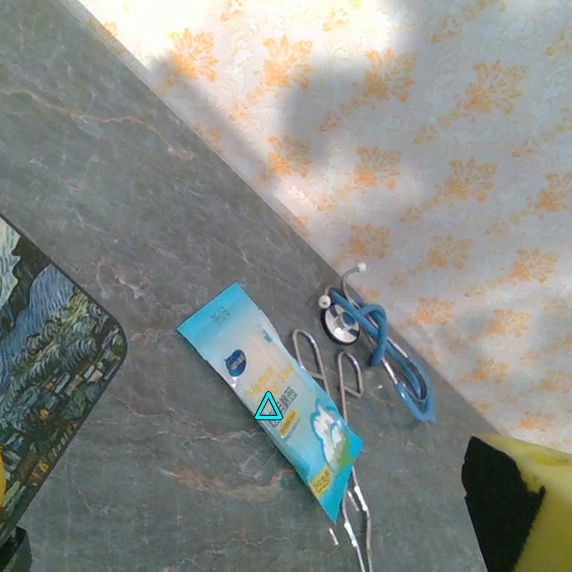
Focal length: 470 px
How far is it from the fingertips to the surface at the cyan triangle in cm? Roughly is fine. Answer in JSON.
{"answer_cm": 25}

